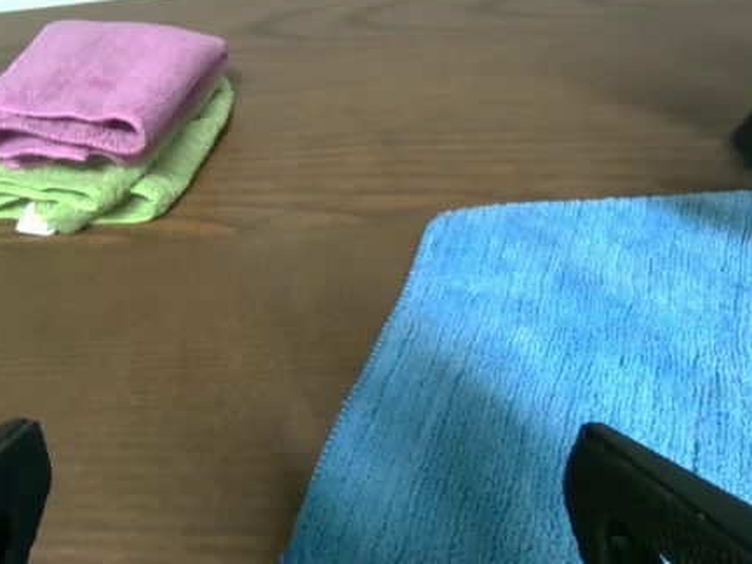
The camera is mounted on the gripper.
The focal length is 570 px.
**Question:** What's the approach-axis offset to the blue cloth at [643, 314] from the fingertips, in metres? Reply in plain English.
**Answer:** Projected onto the approach axis, the distance from the fingertips to the blue cloth at [643, 314] comes to 0.147 metres.

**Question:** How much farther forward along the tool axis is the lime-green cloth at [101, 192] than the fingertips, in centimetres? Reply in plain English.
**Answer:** The approach depth from the fingertips to the lime-green cloth at [101, 192] is about 22.0 centimetres.

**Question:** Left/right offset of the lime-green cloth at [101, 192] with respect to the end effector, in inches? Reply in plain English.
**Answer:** The horizontal offset in the image from the tool tip to the lime-green cloth at [101, 192] is 4.3 inches to the left.

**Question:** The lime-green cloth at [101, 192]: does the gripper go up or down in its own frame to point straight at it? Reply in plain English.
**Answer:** To aim directly at the lime-green cloth at [101, 192], the end effector must shift, in its own frame, down.

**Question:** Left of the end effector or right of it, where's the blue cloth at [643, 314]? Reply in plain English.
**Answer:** Relative to the end effector, the blue cloth at [643, 314] falls on the right.

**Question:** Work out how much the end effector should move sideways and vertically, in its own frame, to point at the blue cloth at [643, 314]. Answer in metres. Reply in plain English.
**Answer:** To line the gripper up with the blue cloth at [643, 314] in its own frame, it should move 0.157 metres to the right and 0.066 metres down.

